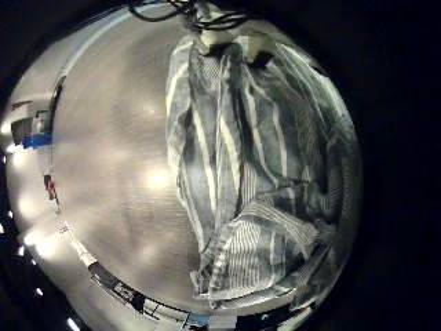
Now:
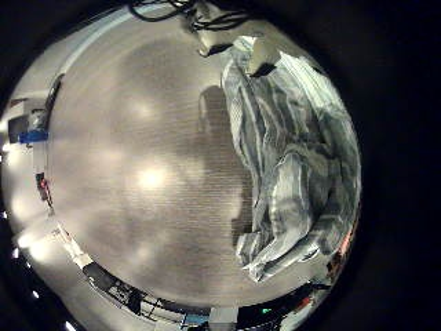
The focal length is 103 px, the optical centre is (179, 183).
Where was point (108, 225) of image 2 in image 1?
[111, 225]
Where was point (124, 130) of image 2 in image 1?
[125, 132]
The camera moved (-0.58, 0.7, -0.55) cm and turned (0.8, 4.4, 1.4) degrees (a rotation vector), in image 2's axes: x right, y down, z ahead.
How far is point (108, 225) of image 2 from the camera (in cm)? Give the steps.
Same point in image 1: (111, 225)
Lens distortion: too large to triangulate
Depth by eye ≈ 14.3 cm
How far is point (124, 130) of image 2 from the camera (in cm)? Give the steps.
Same point in image 1: (125, 132)
Lens distortion: too large to triangulate
Depth by eye ≈ 9.5 cm
